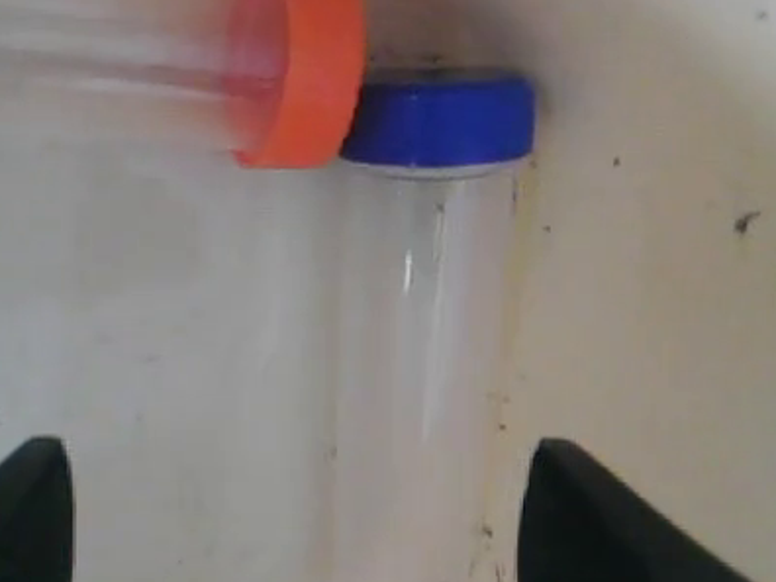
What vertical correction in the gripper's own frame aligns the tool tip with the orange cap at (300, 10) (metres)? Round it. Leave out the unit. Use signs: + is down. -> -0.05
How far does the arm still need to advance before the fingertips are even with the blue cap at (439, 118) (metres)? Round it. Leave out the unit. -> 0.06
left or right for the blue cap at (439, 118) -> right
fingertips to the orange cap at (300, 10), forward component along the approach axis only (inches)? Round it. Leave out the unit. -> 2
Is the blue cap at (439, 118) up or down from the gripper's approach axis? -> up
